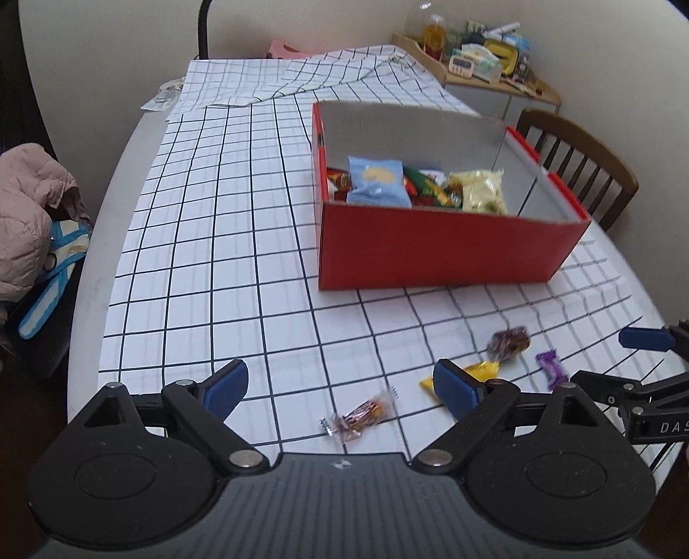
<question>Find the depth of point (93, 182). Report lengths in millimetres. Format: JSON</question>
<answer>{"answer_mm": 916}</answer>
<question>Tell me: point (252, 218) or the red box at (444, 254), which is nearer the camera? Format: JSON</question>
<answer>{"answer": "red box at (444, 254)"}</answer>
<question>Depth reading at point (233, 247)? Report lengths in millimetres. Format: JSON</question>
<answer>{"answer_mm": 343}</answer>
<question>Judging by depth only, is point (456, 153) nearer to the viewer than point (191, 273)? Format: JSON</question>
<answer>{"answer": false}</answer>
